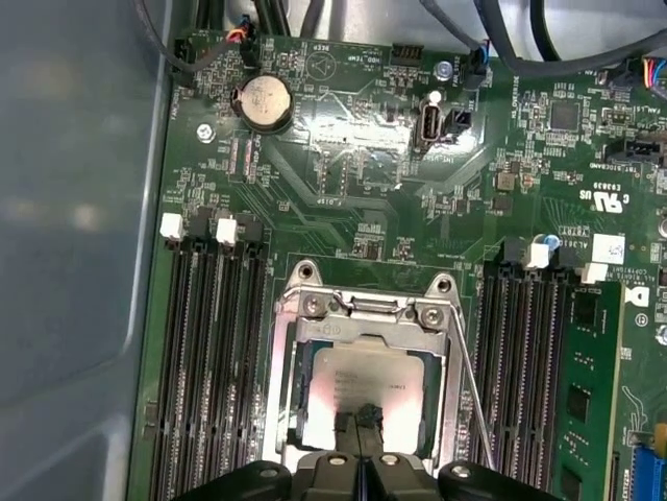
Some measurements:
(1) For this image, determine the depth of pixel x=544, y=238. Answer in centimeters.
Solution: 16.7 cm
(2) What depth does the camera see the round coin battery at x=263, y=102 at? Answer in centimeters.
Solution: 16.5 cm
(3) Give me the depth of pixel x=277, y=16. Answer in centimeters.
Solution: 18.2 cm
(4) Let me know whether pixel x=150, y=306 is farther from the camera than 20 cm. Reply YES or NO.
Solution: NO
